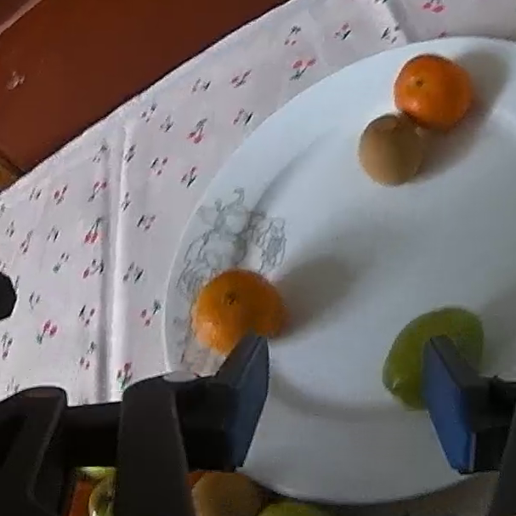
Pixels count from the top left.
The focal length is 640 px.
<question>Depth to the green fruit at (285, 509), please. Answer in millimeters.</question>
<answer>186</answer>
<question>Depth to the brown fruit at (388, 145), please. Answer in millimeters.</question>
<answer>254</answer>
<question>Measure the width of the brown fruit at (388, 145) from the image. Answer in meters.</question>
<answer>0.027</answer>
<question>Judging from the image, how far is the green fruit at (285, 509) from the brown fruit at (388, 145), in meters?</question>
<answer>0.144</answer>
